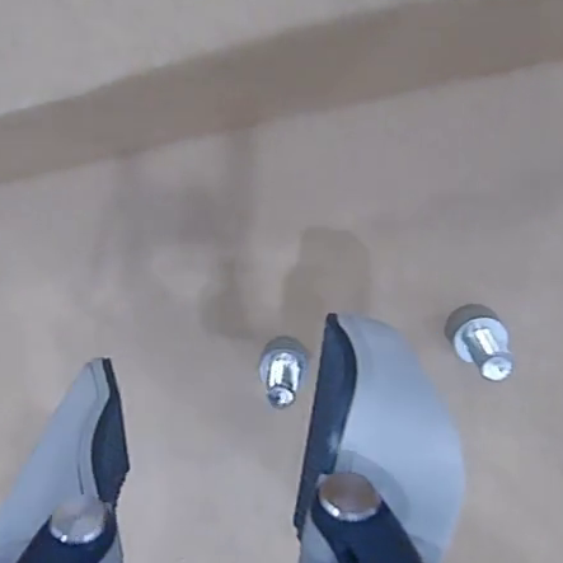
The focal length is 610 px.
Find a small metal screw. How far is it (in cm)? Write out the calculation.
Position in the image: (475, 329)
Endpoints: (464, 307), (502, 380)
Size in pixels = sqrt((502 - 464)^2 + (380 - 307)^2) = 82 px
Actual size ≈ 2.0 cm
Depth = focal length * actual size / size in pixels = 610 * 2.0 / 82 = 14.9 cm
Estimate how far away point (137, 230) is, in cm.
15.0
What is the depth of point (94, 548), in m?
0.085
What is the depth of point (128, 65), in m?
0.079
